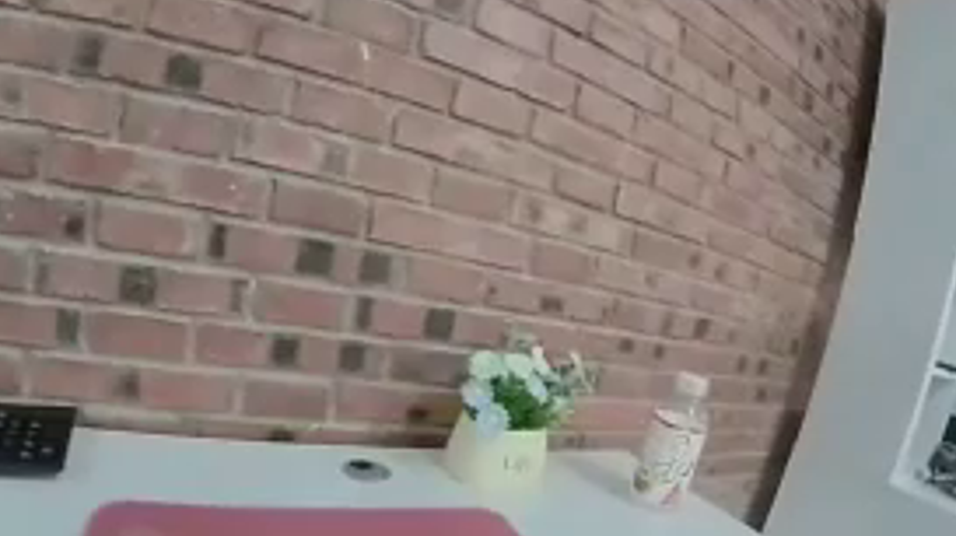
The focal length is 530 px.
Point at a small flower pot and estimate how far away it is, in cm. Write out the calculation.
Pixel: (485, 460)
Edges: (446, 448), (545, 470)
Size in the image = sqrt((545 - 446)**2 + (470 - 448)**2) = 101 px
True size ~ 12.6 cm
Depth = focal length * true size / size in the image = 530 * 12.6 / 101 = 66.1 cm
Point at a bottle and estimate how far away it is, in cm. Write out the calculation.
Pixel: (674, 443)
Edges: (654, 501), (696, 375)
Size in the image = sqrt((696 - 654)**2 + (501 - 375)**2) = 133 px
True size ~ 17.0 cm
Depth = focal length * true size / size in the image = 530 * 17.0 / 133 = 67.7 cm
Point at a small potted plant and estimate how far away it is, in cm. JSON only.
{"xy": [516, 394], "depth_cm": 59.1}
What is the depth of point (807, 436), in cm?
111.3
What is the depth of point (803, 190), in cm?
104.0
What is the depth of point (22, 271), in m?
0.454
